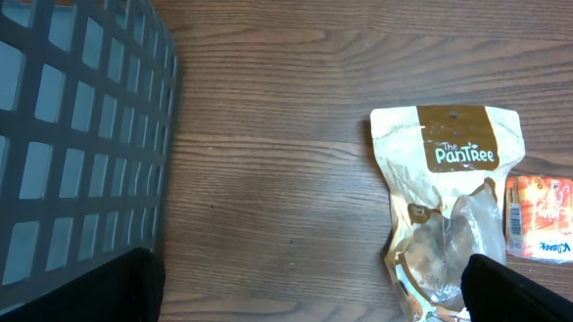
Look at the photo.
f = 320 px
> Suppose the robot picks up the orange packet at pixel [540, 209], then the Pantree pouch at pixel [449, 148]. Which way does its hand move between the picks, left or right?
Left
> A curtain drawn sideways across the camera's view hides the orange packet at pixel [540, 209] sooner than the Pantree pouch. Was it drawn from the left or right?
Right
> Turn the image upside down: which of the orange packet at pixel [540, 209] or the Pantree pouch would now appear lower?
The Pantree pouch
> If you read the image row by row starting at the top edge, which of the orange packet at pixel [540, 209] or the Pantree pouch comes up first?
The Pantree pouch
